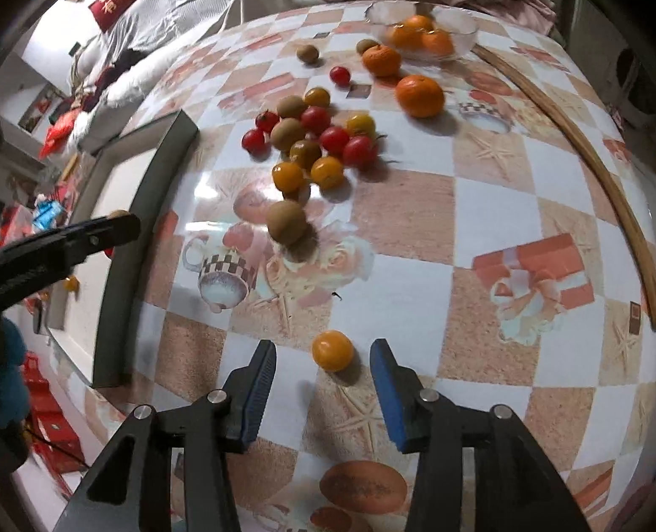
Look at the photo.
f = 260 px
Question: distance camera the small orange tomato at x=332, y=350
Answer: About 0.124 m

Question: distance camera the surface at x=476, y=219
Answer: About 0.140 m

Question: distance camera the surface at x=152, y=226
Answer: About 0.203 m

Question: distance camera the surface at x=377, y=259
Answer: About 0.148 m

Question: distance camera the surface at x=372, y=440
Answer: About 0.118 m

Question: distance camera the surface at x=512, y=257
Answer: About 0.128 m

